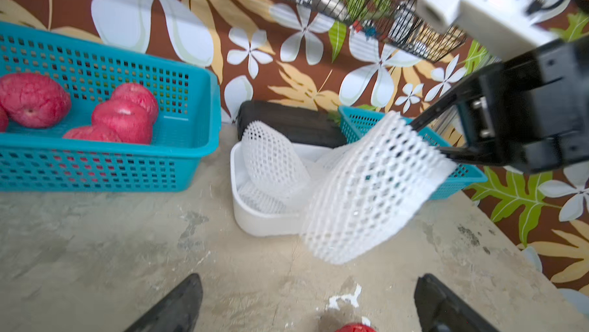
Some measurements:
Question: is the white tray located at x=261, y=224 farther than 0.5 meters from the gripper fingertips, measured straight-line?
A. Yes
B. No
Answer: B.

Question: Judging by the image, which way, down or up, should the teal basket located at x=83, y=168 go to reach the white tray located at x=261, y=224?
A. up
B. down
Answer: B.

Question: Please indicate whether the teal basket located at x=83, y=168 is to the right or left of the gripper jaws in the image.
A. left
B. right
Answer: A.

